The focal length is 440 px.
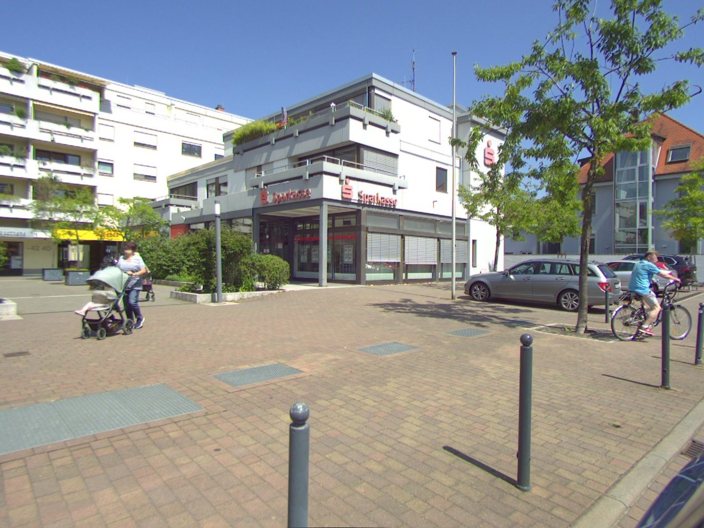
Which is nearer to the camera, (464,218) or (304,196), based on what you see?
(304,196)

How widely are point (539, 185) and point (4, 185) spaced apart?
112 feet

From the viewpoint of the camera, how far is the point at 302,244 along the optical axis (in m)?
23.2

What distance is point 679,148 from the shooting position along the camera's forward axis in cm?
3366

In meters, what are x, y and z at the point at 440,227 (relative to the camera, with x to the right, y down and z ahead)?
(4.74, -1.90, 23.53)

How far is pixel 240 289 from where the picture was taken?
14.9m

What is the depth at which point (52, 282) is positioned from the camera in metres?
25.4

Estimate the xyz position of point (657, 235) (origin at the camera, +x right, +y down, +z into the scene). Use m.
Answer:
(21.12, -1.90, 30.82)

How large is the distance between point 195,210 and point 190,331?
1929 cm

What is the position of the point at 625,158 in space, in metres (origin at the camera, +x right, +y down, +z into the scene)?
(20.03, -7.45, 32.57)

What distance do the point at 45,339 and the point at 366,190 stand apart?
14265 millimetres

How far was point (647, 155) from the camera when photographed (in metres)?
33.7

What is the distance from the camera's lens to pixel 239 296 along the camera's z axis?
46.7ft

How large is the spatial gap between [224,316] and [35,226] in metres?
23.3

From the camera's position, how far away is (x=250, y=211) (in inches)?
830

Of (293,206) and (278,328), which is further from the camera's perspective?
(293,206)

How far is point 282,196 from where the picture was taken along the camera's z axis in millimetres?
19206

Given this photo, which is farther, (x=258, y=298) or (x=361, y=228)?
(x=361, y=228)

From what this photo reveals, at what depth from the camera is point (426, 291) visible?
16.6m

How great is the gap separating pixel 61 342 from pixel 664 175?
35710 mm

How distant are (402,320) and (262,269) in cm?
696

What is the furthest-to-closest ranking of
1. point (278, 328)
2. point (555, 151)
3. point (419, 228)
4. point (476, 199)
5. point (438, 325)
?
point (419, 228), point (476, 199), point (555, 151), point (438, 325), point (278, 328)

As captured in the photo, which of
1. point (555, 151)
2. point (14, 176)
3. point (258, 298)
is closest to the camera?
point (555, 151)
